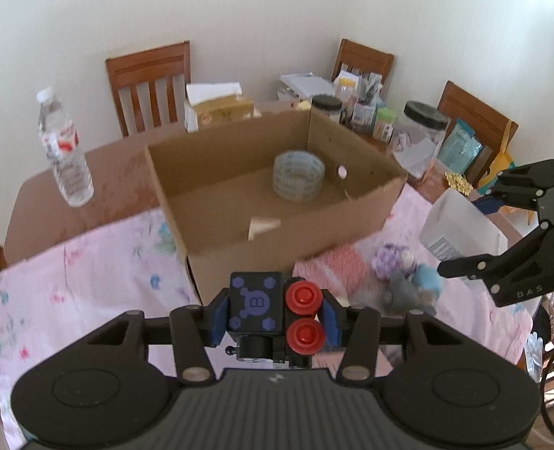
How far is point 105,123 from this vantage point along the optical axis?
1025mm

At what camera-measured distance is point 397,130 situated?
1.564 feet

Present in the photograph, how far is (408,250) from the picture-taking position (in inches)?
12.43

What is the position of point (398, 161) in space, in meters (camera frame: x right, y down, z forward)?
(0.250, -0.132, 0.506)

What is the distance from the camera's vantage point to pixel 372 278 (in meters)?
0.335

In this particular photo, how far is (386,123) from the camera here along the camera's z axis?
0.570m

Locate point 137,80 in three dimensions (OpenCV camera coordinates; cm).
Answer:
(-61.3, -64.2, 95.4)

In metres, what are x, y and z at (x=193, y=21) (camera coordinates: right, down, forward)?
(-0.374, -0.922, 0.929)

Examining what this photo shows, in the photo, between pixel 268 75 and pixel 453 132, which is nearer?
pixel 453 132

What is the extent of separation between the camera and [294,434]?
0.129 ft

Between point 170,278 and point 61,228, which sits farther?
point 61,228

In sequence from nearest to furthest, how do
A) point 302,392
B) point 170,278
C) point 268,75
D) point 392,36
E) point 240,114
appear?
point 302,392
point 170,278
point 240,114
point 392,36
point 268,75

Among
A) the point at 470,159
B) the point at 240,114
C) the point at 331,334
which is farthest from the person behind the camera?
the point at 470,159

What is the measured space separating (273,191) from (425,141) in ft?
0.992

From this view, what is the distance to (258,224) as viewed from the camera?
0.354 m

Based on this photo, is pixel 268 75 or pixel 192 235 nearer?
pixel 192 235

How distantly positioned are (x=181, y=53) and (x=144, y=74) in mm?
188

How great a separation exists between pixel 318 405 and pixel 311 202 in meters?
0.391

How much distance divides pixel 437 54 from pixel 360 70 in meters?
0.481

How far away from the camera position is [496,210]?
0.195 metres

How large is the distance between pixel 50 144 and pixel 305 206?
433 millimetres

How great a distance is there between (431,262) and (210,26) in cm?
128.1

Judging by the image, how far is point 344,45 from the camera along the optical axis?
1293mm
